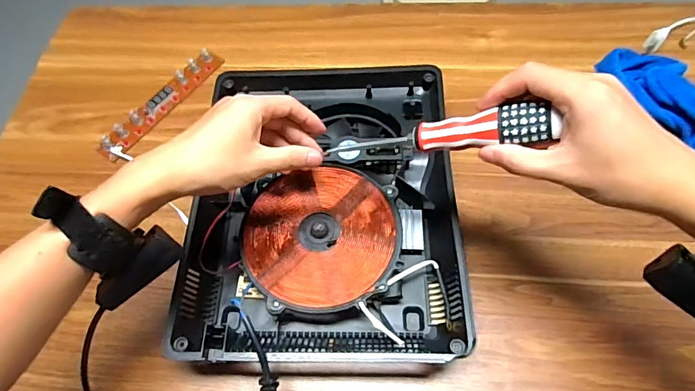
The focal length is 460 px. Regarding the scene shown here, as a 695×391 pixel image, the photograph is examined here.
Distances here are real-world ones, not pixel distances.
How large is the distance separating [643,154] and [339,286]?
0.260m

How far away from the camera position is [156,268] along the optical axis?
35.8 centimetres

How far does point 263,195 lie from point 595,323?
351 mm

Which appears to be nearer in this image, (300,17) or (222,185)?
(222,185)

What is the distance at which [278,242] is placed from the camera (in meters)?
0.455

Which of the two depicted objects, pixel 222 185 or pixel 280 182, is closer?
pixel 222 185

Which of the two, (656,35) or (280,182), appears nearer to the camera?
(280,182)

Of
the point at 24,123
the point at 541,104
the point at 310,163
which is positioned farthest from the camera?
the point at 24,123

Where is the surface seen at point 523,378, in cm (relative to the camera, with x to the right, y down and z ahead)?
(16.4, 17.2, 43.8)

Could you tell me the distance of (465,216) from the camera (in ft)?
1.683

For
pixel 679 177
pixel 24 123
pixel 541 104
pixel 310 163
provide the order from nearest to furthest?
pixel 679 177
pixel 541 104
pixel 310 163
pixel 24 123

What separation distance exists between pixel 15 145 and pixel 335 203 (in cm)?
43.1

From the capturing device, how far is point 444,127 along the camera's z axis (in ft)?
1.181

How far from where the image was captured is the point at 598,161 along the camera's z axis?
29.9 cm

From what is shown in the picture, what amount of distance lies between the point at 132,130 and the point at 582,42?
60.8 centimetres

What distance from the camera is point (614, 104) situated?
11.64 inches

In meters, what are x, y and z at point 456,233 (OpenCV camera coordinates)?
(0.104, 0.037, 0.450)

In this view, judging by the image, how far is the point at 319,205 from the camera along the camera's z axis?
47.4 centimetres

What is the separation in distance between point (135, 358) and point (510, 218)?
423 mm

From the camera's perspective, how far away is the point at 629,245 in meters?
0.491

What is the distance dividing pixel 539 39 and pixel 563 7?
8.6 centimetres

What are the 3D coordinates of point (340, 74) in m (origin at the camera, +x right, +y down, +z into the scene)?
(-0.010, -0.149, 0.570)

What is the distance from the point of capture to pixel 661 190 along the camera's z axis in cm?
29.0
